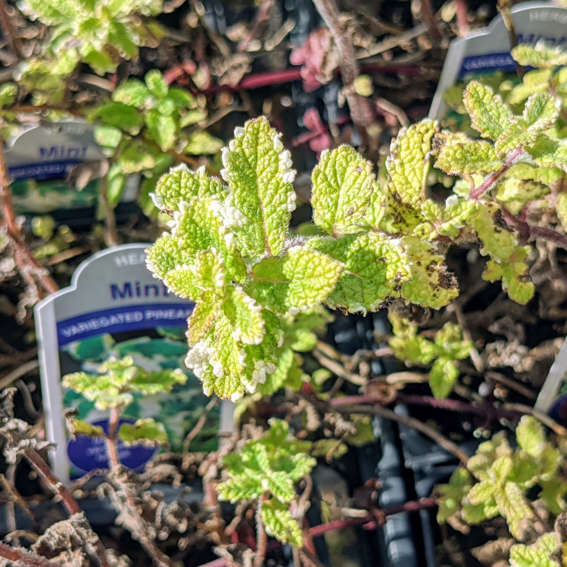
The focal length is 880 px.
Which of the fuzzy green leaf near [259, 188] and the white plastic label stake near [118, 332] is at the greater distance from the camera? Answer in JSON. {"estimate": "white plastic label stake"}
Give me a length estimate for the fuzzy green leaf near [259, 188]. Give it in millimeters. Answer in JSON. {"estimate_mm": 31}
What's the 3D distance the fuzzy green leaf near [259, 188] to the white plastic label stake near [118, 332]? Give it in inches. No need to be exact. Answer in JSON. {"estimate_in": 4}
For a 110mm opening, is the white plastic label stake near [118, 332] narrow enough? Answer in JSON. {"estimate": true}
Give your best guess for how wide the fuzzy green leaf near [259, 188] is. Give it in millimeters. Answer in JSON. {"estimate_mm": 14}
